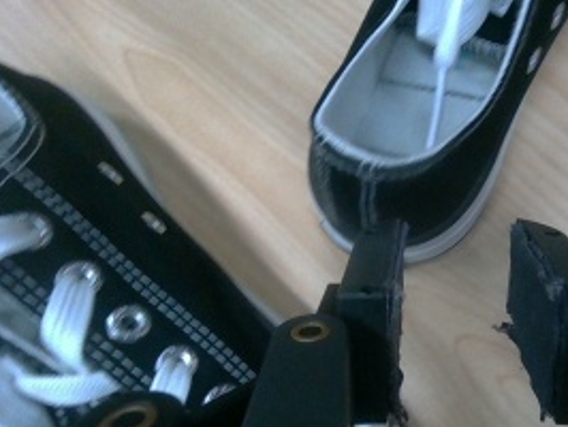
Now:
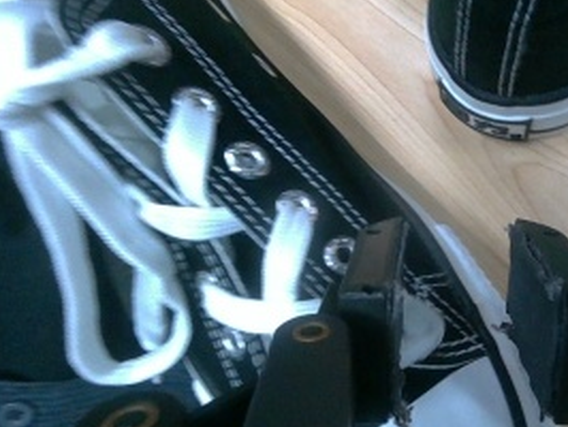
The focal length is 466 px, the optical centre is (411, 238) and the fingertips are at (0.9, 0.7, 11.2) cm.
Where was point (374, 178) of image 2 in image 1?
[259, 319]
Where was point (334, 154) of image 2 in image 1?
[219, 302]
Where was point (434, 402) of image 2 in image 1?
out of view
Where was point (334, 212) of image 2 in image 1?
[213, 363]
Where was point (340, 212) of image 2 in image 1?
[220, 362]
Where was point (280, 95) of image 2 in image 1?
[166, 250]
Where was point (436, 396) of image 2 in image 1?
out of view
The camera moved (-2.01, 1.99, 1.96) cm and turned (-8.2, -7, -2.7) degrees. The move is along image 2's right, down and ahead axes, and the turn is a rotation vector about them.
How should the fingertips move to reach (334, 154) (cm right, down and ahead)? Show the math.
Same point in image 1: (219, 302)
Lens distortion: small
Corrected for the turn = (219, 302) rotated by (8.2, 7, 2.7) degrees = (283, 226)
Parallax in y = 226 − 154 = 72 px
Pixels from centre = 226 − 238 = -12 px
Depth = (focal length × move down − pixels from centre × move ahead) ÷ parallax = (466 × 1.99 − (-12) × 1.96) ÷ 72 = (927.34 − (-23.52)) ÷ 72 = 950.86 ÷ 72 = 13.2 cm
Right of the camera = (x − centre x) × depth ÷ focal length = (334 − 411) × 13.2 ÷ 466 = -2.2 cm
Down from the camera = (y − centre y) × depth ÷ focal length = (154 − 238) × 13.2 ÷ 466 = -2.4 cm
From the fingertips = (right, down, depth) − fingertips = (-2.2, -2.4, 13.2) − (0.9, 0.7, 11.2) = (-3.1, -3.1, 2.0) cm
Would the fingertips close on that exact spot? no
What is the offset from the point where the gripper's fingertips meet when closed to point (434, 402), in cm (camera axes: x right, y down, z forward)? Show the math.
Same point in image 1: out of view, so can't triangulate
Depth by eye ≈ 11.8 cm
Right of the camera = (x − centre x) × depth ÷ focal length = (434 − 411) × 11.8 ÷ 466 = 0.6 cm
Down from the camera = (y − centre y) × depth ÷ focal length = (402 − 238) × 11.8 ÷ 466 = 4.2 cm
From the fingertips = (right, down, depth) − fingertips = (0.6, 4.2, 11.8) − (0.9, 0.7, 11.2) = (-0.3, 3.5, 0.6) cm
Would the fingertips close on that exact spot? no
